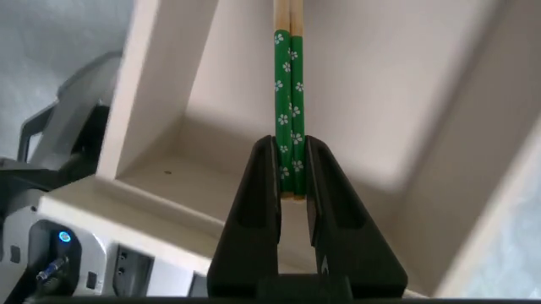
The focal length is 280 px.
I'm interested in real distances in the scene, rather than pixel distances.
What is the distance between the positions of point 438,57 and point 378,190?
0.613 ft

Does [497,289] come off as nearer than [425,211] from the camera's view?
No

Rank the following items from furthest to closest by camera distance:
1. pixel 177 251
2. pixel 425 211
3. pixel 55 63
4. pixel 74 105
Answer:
pixel 55 63 > pixel 74 105 > pixel 425 211 > pixel 177 251

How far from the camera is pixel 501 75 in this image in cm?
27.7

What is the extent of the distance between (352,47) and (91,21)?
0.731 m

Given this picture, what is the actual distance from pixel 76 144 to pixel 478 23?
681 millimetres

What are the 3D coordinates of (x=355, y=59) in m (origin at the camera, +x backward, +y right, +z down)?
(-0.348, 0.109, -0.117)

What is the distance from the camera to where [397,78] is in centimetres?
35.3

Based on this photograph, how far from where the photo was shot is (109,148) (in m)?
0.256

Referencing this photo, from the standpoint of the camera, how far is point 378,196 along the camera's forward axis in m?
0.381

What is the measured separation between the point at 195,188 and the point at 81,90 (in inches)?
15.29

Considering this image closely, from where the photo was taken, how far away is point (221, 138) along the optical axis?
0.375 m

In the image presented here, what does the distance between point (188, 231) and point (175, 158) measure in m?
0.143

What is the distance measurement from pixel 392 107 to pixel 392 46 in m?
0.077

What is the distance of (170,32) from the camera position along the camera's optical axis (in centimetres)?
26.5

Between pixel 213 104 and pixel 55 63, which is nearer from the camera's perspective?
pixel 213 104

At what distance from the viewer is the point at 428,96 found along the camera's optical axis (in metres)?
0.356

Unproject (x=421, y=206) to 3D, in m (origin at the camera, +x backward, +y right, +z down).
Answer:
(-0.334, 0.185, 0.066)

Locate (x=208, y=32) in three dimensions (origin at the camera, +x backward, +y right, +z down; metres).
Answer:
(-0.348, -0.077, -0.151)

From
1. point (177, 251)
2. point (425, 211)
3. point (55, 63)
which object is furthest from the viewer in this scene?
point (55, 63)

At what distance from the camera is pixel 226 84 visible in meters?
0.363

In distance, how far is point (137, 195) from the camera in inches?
10.01

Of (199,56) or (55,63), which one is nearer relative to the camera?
(199,56)
